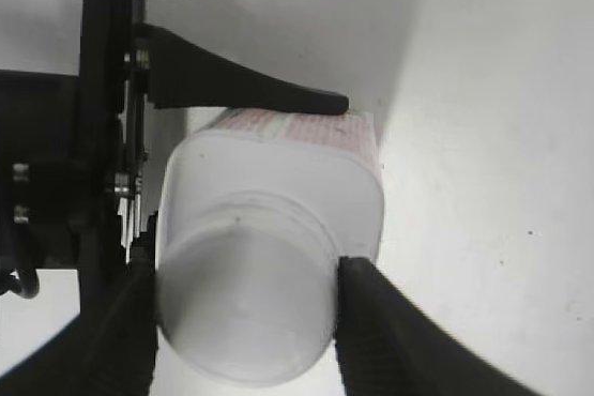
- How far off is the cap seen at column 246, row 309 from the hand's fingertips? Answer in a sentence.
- The separation between the fingertips and the cap seen at column 246, row 309 measures 0.016 m.
